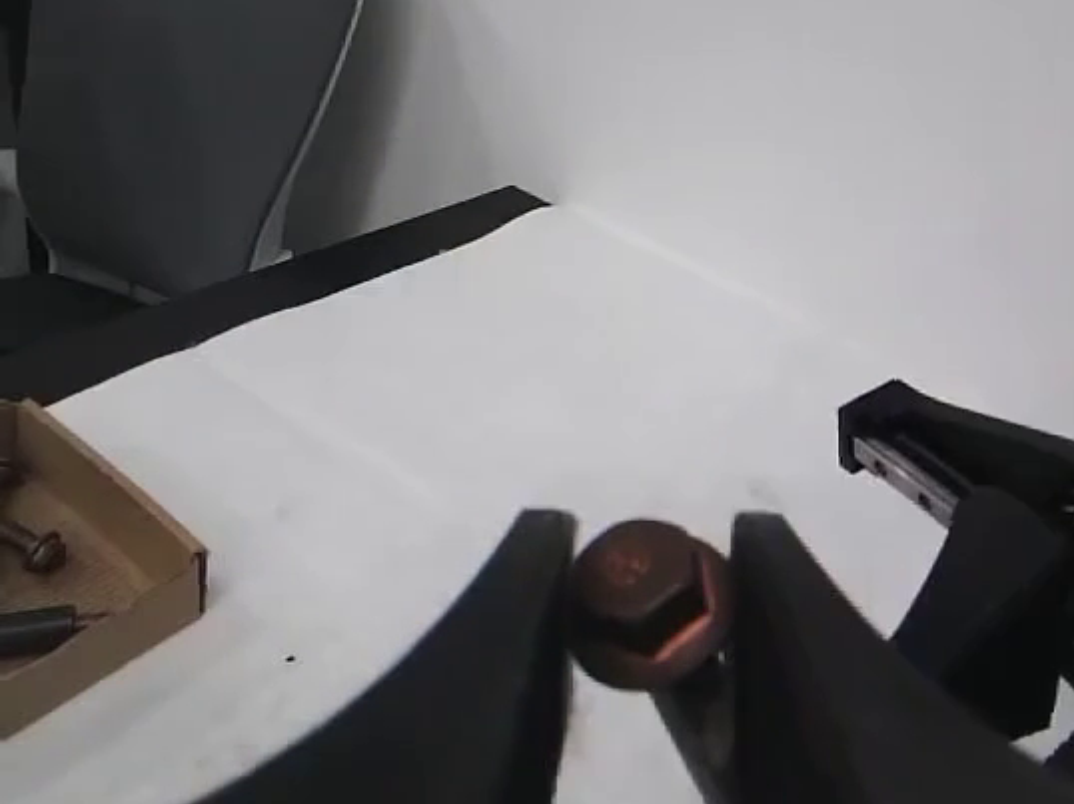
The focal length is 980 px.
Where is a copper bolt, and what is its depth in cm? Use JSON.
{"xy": [643, 593], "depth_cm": 10.5}
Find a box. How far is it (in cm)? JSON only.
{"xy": [120, 543], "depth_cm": 48.9}
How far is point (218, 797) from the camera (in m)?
0.06
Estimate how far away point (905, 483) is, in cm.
22.8
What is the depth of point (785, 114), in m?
0.77
